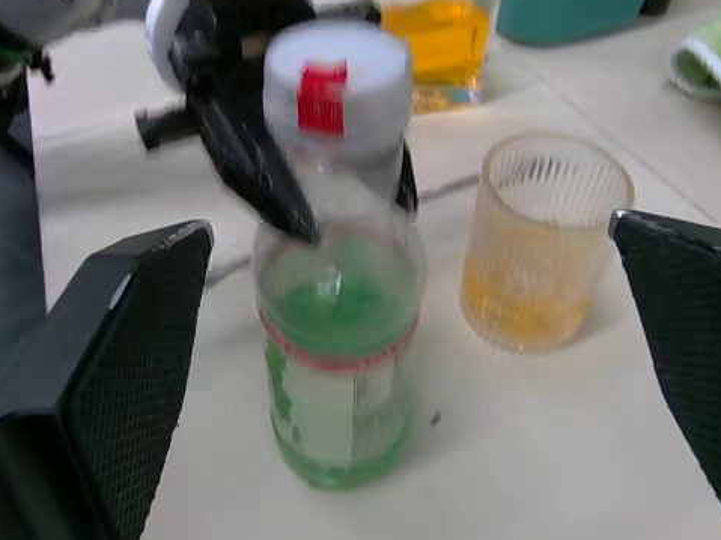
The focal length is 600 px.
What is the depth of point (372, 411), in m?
0.221
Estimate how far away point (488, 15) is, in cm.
41.5
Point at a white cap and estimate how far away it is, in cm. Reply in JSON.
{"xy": [365, 62], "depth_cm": 14.1}
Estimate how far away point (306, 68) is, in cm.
13.9
